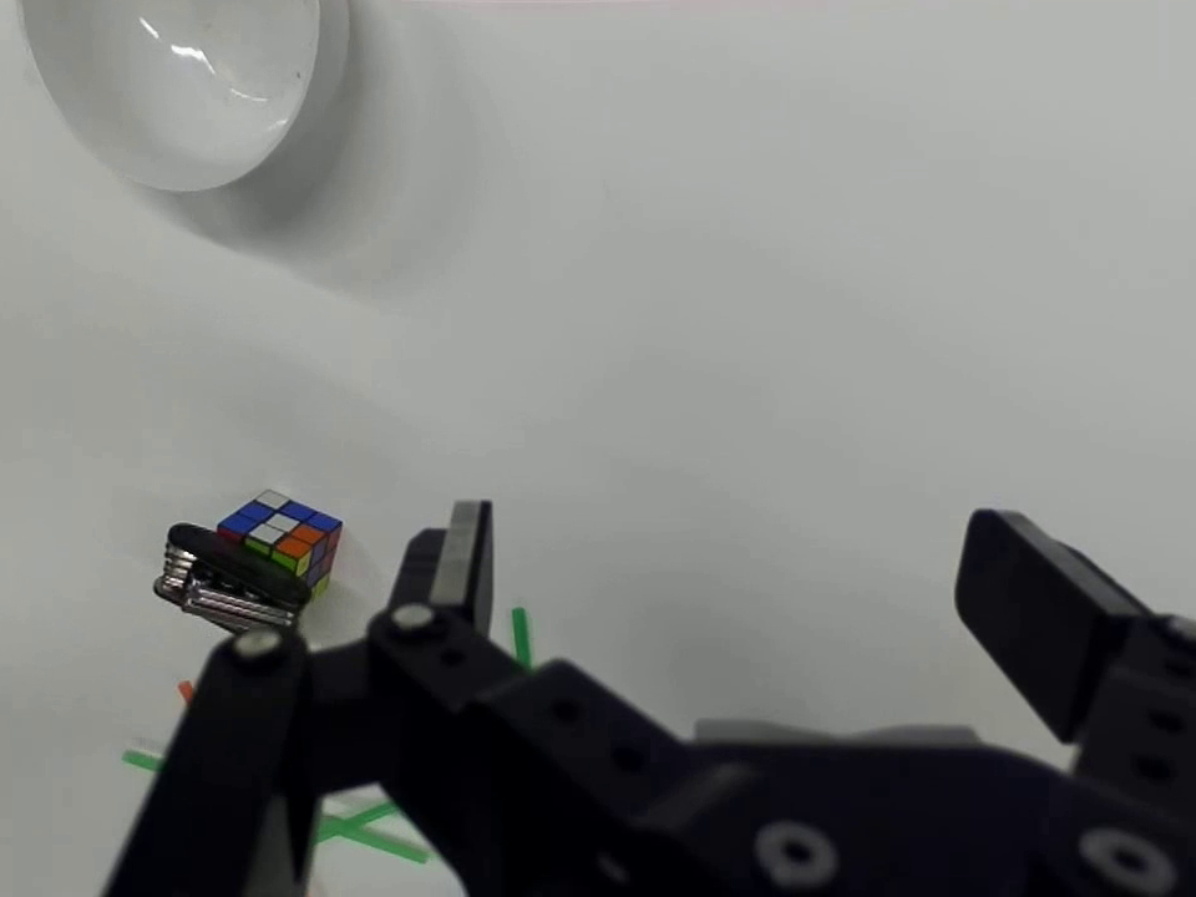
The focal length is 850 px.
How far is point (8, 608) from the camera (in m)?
0.64
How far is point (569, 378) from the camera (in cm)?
46.2
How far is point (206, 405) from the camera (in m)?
0.53
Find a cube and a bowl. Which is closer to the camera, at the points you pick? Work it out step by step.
Cube: at (287, 531), depth ≈ 50.3 cm
Bowl: at (187, 79), depth ≈ 44.6 cm
Depths: 44.6 < 50.3
Closer to the camera: bowl
